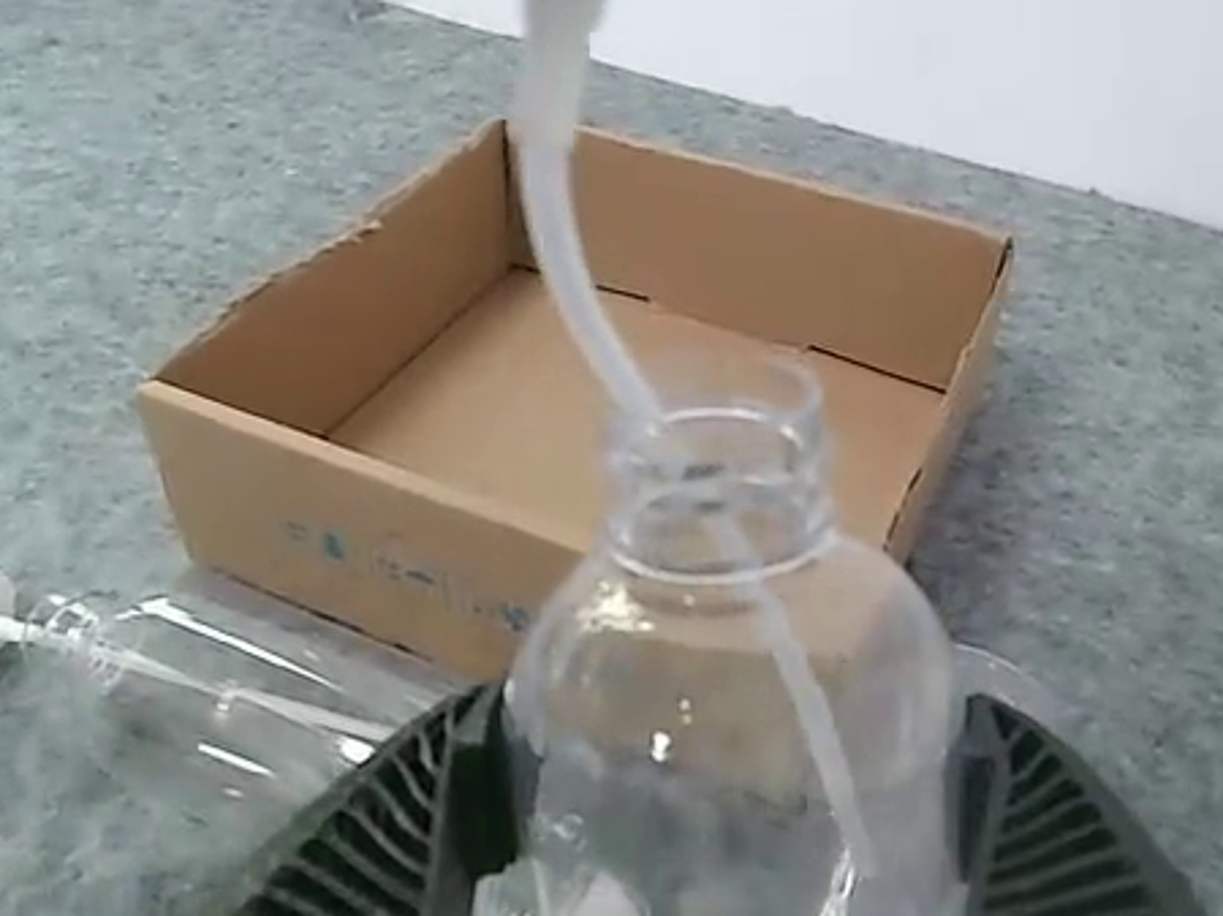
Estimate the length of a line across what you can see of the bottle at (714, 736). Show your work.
Actual size ≈ 4.4 cm
Endpoints: (512, 736), (955, 736)
Apparent size = 955 − 512 = 443 px
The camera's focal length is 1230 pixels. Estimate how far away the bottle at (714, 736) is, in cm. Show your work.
Distance from the camera = focal length × actual size ÷ apparent size = 1230 × 4.4 ÷ 443 = 12.2 cm
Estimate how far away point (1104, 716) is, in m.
0.254
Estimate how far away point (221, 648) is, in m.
0.269
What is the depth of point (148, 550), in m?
0.294
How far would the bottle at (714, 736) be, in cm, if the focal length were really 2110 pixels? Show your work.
Distance from the camera = focal length × actual size ÷ apparent size = 2110 × 4.4 ÷ 443 = 21.0 cm
